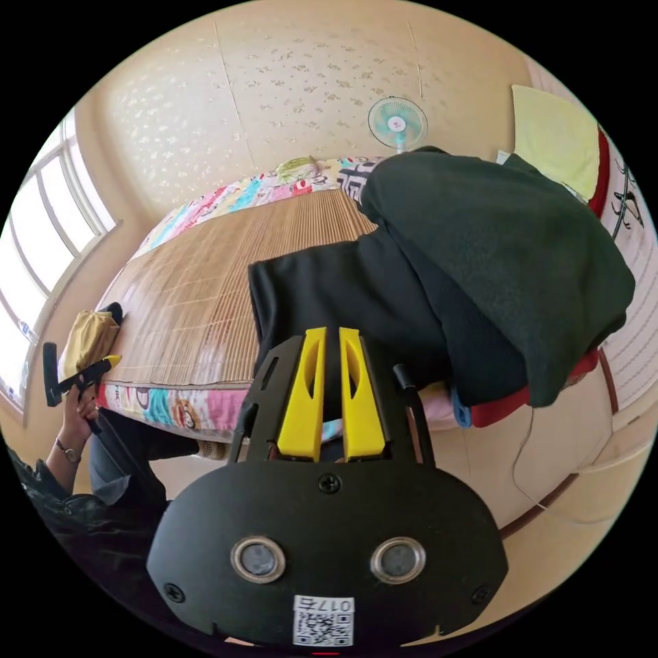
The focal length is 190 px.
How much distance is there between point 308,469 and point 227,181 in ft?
6.364

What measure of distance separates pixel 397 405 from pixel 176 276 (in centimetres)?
74.3

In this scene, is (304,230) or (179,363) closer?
(179,363)

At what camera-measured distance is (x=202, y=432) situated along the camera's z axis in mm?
285

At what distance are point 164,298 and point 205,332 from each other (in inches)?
11.35

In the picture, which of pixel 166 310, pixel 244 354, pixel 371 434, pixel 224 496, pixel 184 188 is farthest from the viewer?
pixel 184 188

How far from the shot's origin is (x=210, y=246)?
23.07 inches

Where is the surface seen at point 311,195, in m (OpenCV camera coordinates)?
(-0.074, -0.608, 0.701)

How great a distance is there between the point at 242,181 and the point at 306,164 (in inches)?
23.44

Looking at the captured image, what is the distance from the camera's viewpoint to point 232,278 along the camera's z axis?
0.447 m

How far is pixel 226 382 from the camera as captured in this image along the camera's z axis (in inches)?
11.23

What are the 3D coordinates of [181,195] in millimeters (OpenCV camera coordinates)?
(-1362, -1297, 1165)

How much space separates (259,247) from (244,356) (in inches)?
14.20

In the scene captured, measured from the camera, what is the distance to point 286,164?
3.290 ft

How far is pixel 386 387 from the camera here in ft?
0.261

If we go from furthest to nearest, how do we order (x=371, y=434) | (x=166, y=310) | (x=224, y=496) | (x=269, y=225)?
(x=269, y=225) → (x=166, y=310) → (x=371, y=434) → (x=224, y=496)

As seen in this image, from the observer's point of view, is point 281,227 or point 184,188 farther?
point 184,188

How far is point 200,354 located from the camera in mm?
326

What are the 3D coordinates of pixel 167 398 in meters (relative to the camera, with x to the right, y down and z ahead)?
(-0.317, 0.123, 0.288)

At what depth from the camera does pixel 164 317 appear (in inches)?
16.14

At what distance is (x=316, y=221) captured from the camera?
1.772ft

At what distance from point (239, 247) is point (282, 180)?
80.6cm

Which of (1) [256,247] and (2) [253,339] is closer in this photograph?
(2) [253,339]
